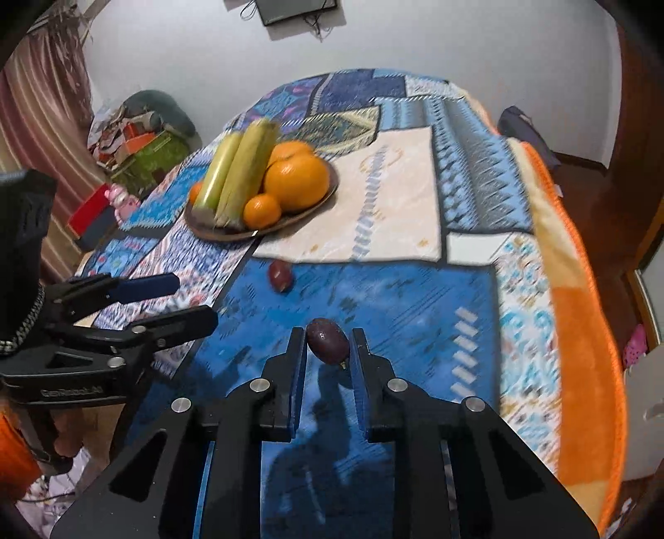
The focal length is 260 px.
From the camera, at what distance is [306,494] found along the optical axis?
99 millimetres

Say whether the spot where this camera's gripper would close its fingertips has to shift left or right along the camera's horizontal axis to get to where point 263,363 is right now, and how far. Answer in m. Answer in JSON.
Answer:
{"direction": "left", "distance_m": 0.041}

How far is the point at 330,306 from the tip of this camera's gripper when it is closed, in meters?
0.049

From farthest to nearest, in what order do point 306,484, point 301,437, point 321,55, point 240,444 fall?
point 321,55, point 301,437, point 306,484, point 240,444

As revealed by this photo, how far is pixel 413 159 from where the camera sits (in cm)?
23.4

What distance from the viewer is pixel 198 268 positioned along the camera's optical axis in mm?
231

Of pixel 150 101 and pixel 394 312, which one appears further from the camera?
pixel 150 101

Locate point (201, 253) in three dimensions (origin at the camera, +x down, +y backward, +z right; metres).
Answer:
(-0.023, -0.243, -0.127)

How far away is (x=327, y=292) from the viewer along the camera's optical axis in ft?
0.604

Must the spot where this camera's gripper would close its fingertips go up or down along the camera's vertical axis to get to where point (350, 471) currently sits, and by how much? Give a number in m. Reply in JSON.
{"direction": "down", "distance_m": 0.065}

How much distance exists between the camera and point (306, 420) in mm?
130

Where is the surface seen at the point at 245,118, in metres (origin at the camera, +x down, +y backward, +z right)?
(-0.397, -0.541, -0.200)

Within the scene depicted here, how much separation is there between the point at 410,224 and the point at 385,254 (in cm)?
3.6

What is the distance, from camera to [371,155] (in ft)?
0.939

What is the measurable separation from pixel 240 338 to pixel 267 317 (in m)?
0.025

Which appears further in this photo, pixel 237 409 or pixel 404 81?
pixel 404 81

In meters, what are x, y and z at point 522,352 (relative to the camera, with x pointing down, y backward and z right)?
(0.047, -0.118, 0.121)

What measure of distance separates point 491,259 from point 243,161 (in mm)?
227

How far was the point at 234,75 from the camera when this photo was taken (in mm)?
1095

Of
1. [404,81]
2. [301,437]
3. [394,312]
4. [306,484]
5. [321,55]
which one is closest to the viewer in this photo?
[306,484]

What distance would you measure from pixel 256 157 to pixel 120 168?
163.4 cm

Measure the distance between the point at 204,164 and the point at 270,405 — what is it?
611 millimetres

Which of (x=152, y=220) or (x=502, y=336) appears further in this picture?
(x=152, y=220)

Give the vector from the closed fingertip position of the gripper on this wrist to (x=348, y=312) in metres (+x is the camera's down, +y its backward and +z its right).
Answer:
(-0.012, -0.039, 0.015)

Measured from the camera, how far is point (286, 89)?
0.543 metres

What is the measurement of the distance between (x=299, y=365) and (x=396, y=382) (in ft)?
0.121

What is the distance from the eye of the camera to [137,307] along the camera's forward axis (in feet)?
0.666
